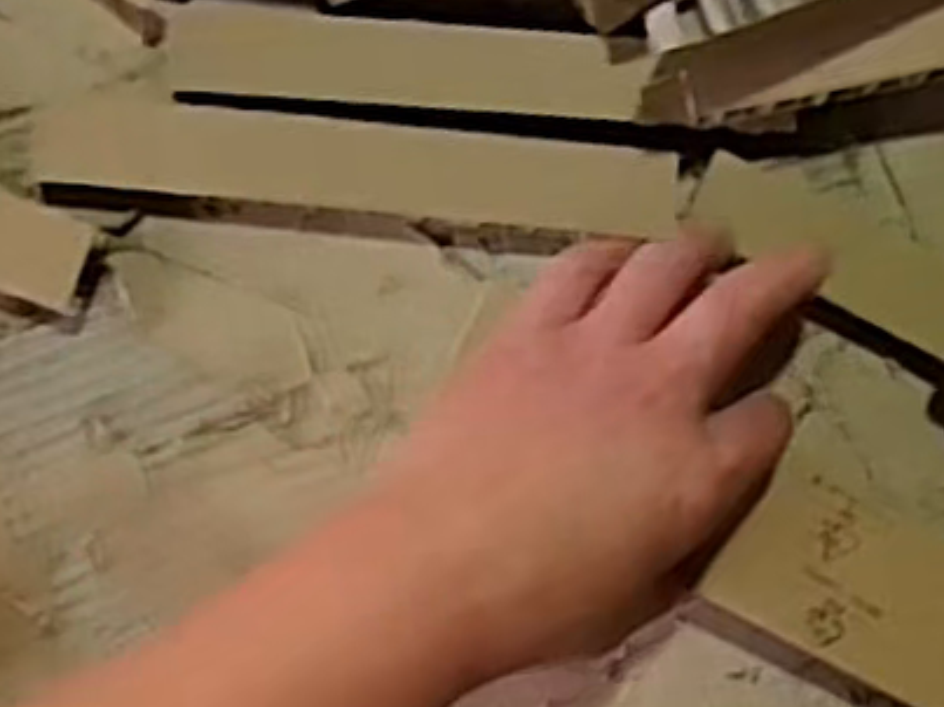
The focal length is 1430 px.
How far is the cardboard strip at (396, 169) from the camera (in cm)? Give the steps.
Endpoints: (30, 145), (681, 202)
True size: about 21.3 cm
Size in the image = sqrt((681 - 30)^2 + (202 - 145)^2) = 653 px
Depth = focal length * true size / size in the image = 1430 * 21.3 / 653 = 46.6 cm
